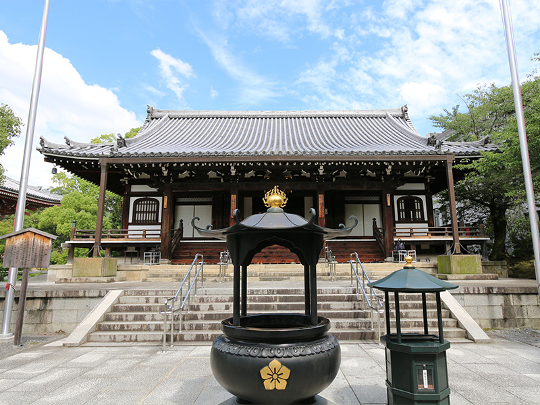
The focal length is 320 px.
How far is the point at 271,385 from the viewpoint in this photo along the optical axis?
9.54 feet

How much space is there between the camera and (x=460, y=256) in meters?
10.2

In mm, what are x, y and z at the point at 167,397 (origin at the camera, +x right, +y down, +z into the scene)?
(-1229, 2354, 3920)

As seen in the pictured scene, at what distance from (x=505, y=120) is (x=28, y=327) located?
2294cm

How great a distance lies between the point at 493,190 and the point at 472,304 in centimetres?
815

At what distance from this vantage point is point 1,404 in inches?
154

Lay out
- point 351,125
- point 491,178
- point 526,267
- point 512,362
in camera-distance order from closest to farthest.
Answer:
point 512,362 < point 491,178 < point 526,267 < point 351,125

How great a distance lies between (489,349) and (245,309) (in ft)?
15.4

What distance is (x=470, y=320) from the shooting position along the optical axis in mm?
6612

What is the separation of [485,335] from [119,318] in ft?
25.2

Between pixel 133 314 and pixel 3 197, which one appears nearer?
pixel 133 314

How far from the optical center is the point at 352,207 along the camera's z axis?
49.4ft

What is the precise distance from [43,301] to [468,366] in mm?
9090

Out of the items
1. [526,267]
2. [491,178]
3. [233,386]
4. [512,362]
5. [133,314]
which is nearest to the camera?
[233,386]

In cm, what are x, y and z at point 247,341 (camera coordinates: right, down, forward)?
(-22, 137, 318)

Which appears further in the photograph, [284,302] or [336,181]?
[336,181]

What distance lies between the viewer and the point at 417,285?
10.6 ft

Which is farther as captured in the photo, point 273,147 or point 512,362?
point 273,147

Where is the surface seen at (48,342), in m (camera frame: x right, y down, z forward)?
(-4.56, 2.88, 6.80)

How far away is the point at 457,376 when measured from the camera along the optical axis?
4.45 m

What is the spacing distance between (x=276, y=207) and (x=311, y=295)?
106cm

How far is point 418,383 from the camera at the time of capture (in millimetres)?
3114

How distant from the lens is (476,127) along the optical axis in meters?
19.3
